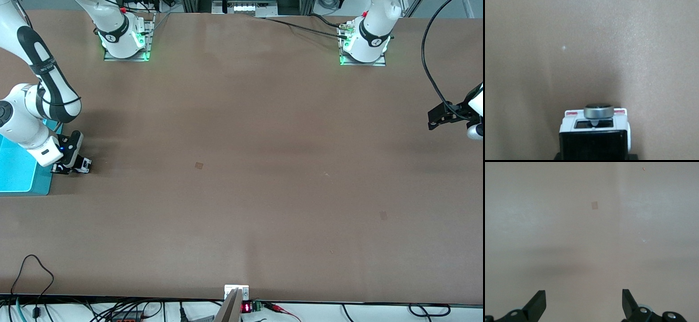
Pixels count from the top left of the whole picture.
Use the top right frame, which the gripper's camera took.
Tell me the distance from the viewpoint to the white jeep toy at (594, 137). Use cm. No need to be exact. Approximately 13 cm.
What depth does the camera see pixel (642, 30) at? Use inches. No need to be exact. Pixel (642, 30) sits about 6 in away.
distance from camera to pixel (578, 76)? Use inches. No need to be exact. 7 in from the camera.
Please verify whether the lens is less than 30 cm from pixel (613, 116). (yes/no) Yes
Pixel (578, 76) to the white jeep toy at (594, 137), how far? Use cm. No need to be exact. Looks like 6 cm.
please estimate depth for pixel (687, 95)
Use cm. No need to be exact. 17 cm from the camera.
